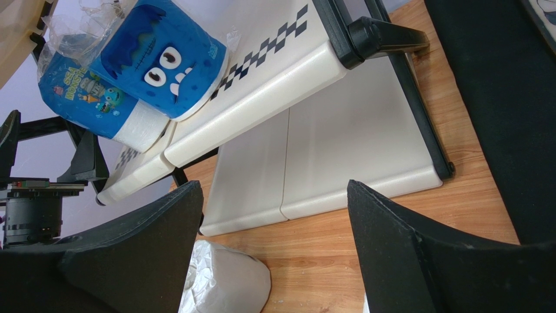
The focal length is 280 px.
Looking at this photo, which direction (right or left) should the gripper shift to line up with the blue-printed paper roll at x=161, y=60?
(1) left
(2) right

1

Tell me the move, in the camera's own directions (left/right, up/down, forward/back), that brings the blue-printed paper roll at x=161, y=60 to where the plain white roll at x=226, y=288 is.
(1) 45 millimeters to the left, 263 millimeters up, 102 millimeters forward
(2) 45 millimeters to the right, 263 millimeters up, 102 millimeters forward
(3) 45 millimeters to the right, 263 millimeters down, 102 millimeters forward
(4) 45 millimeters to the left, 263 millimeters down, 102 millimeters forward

3

